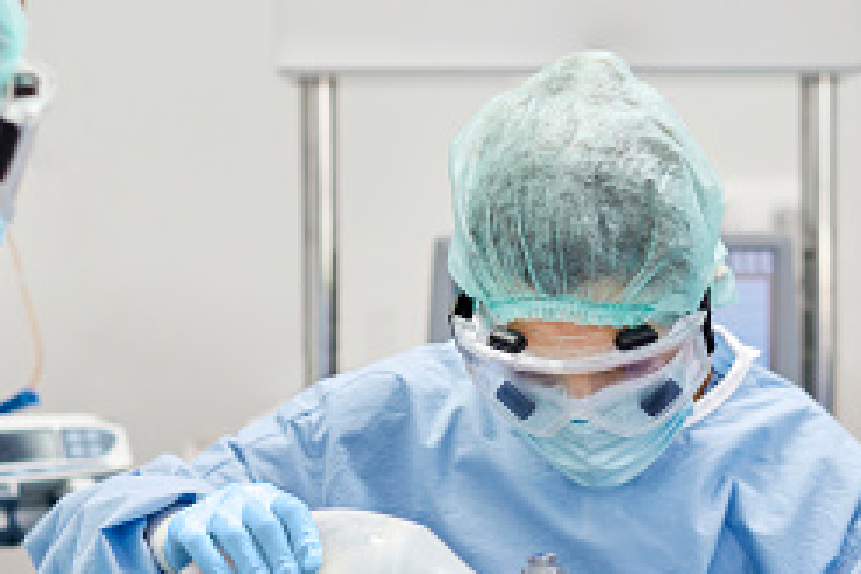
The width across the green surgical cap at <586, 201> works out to 0.20 m.
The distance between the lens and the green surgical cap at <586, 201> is 1.93 m.
